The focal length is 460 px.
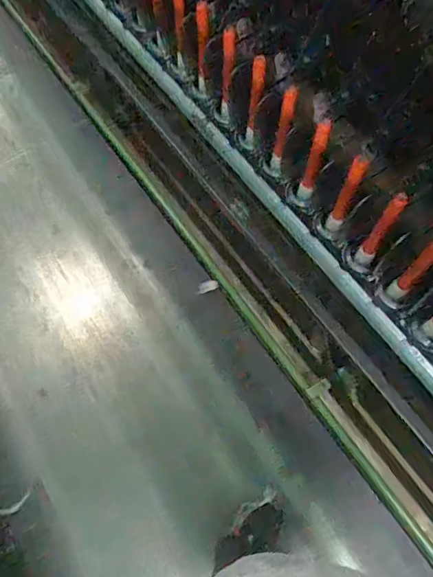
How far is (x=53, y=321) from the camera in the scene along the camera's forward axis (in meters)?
1.376

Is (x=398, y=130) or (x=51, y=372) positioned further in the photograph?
(x=51, y=372)

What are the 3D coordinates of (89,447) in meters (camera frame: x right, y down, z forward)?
(-0.336, 0.421, 1.215)

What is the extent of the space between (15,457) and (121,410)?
295mm

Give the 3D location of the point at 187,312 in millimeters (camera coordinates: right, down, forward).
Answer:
(-85, 70, 1361)

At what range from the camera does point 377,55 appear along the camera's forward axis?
1.679 feet

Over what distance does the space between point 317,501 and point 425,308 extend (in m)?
0.802

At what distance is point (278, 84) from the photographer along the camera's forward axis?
0.631 metres

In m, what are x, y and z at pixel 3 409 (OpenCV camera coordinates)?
(-0.580, 0.329, 1.251)

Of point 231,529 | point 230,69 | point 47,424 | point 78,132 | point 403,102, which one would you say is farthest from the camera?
point 78,132

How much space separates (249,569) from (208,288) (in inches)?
35.09

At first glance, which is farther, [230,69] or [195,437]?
[195,437]

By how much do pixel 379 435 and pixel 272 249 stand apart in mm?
699

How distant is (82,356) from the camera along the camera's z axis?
132.4 centimetres

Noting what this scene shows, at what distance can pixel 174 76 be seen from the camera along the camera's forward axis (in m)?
0.823

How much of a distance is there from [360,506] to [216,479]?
1.273ft

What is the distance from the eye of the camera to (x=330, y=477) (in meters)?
1.246

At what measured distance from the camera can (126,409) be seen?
1237 mm

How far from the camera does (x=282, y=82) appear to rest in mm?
625

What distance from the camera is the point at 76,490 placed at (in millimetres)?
1174

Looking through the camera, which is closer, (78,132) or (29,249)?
(29,249)

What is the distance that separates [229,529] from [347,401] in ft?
1.491

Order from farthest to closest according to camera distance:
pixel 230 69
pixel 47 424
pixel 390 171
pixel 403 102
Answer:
pixel 47 424 > pixel 230 69 > pixel 390 171 > pixel 403 102
